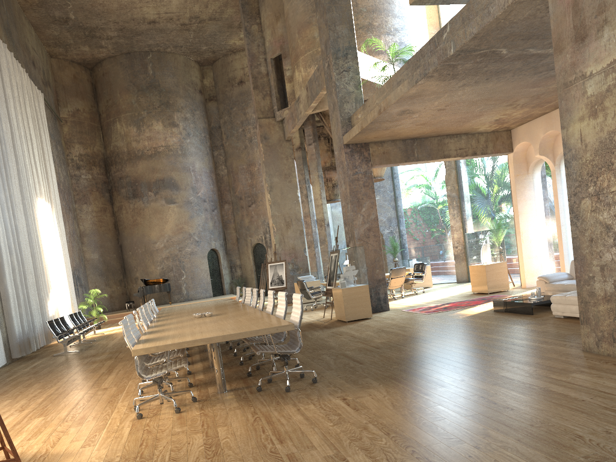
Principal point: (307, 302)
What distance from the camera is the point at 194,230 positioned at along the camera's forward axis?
24392mm

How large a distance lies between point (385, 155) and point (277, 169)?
715 cm

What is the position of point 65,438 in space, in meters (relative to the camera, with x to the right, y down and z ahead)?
(-2.33, 1.31, 5.09)

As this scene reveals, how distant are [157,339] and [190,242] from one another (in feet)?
63.3

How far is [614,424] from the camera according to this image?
356 cm

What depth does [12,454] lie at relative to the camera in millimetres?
4325

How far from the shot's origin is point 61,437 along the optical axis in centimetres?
514

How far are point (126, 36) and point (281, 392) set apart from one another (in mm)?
21268

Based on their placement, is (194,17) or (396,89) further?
(194,17)

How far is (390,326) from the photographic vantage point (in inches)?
380

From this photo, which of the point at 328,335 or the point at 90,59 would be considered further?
the point at 90,59

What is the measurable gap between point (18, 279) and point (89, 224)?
11.4 meters

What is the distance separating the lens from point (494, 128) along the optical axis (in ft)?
40.3

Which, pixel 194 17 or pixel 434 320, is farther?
pixel 194 17

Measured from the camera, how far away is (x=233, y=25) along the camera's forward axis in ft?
72.5

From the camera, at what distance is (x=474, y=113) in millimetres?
10615

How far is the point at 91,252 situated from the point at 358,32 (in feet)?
49.8

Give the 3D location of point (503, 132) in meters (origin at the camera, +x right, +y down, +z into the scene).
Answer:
(4.71, -4.10, 12.71)

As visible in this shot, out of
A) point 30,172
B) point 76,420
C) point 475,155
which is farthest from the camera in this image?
point 30,172

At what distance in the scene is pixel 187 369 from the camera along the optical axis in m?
7.53

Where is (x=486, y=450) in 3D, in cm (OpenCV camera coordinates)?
(116, 96, 342)

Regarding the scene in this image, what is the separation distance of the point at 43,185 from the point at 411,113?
41.9 ft

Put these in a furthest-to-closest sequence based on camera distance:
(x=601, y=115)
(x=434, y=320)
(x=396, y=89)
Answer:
(x=434, y=320) > (x=396, y=89) > (x=601, y=115)
